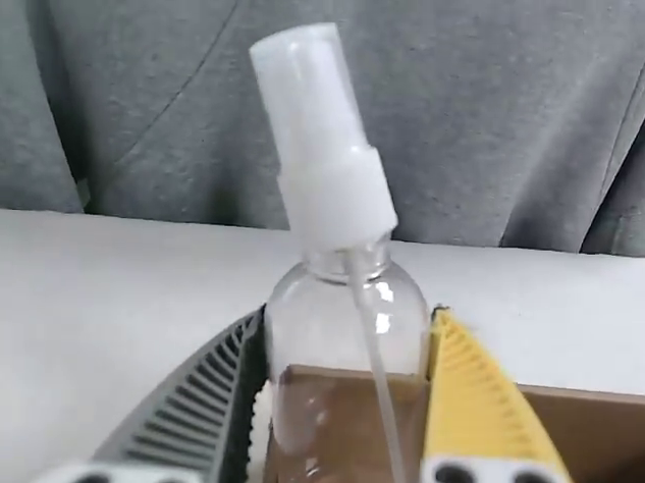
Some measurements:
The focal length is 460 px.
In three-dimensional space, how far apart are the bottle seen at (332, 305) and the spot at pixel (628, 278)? Approximately 12.8 in.
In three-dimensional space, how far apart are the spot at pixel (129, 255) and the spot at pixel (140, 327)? Approximately 2.8 in.
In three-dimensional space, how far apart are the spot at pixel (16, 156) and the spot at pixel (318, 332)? Approximately 12.0 in.
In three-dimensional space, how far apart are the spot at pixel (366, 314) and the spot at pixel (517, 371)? Approximately 7.4 in.
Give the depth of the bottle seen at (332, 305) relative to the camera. Approximately 4.1 in.
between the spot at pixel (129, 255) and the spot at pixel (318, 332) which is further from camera The spot at pixel (129, 255).
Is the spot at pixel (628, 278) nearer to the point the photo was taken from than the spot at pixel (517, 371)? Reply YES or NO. NO.
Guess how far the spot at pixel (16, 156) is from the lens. Approximately 12.4 in.
